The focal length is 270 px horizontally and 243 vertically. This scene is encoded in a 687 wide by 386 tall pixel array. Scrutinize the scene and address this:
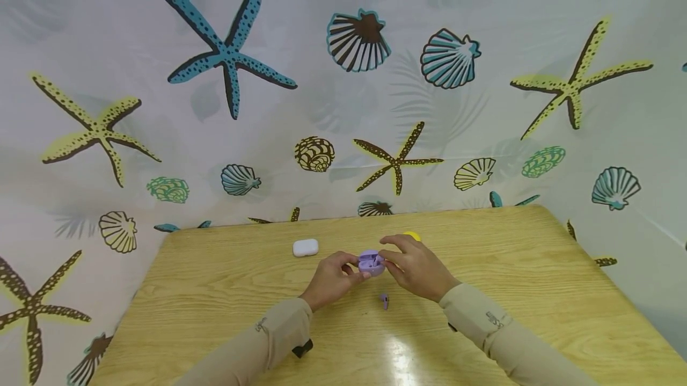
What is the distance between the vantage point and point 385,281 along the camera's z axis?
0.563 metres

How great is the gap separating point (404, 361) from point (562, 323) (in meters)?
0.305

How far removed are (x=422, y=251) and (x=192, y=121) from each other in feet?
1.533

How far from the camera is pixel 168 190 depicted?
61.2 centimetres

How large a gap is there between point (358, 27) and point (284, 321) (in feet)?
1.544

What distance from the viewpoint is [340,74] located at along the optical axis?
433mm

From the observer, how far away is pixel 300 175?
593 mm

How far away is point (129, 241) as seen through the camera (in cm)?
56.8

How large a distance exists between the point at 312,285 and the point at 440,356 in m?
0.259

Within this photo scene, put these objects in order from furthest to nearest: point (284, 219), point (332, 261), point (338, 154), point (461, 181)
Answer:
point (284, 219), point (461, 181), point (338, 154), point (332, 261)

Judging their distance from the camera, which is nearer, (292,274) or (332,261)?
(332,261)

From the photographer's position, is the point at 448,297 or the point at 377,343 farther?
the point at 377,343

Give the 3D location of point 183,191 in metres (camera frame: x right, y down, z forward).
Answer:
(-0.364, -0.003, 0.619)

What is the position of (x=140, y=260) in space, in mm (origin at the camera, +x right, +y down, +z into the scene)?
(-444, 167, 595)

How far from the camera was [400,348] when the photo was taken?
0.468 m

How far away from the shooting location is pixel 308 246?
631 millimetres

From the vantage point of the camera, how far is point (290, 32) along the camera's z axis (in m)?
0.371

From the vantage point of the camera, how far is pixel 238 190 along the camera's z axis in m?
0.598

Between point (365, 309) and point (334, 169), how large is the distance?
0.323m

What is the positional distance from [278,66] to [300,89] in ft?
0.163

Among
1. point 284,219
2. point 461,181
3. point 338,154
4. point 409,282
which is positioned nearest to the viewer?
point 409,282

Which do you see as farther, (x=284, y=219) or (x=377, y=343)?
(x=284, y=219)

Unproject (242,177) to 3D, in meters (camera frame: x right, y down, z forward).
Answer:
(-0.207, -0.036, 0.563)
